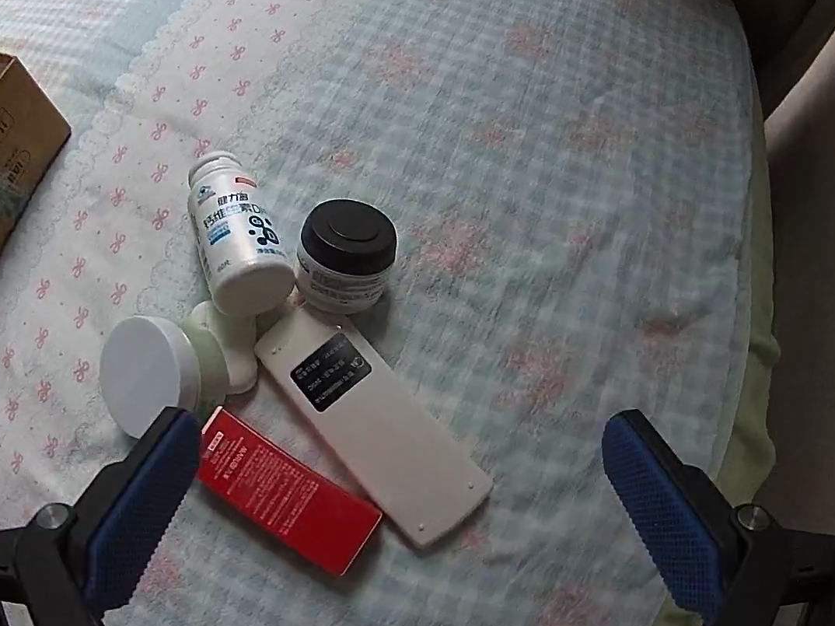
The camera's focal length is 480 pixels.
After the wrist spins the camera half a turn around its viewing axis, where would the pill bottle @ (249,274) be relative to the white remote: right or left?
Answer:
right
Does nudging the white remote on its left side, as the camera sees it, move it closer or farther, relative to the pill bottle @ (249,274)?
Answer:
farther
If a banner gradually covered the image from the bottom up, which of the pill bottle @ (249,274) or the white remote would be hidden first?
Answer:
the white remote
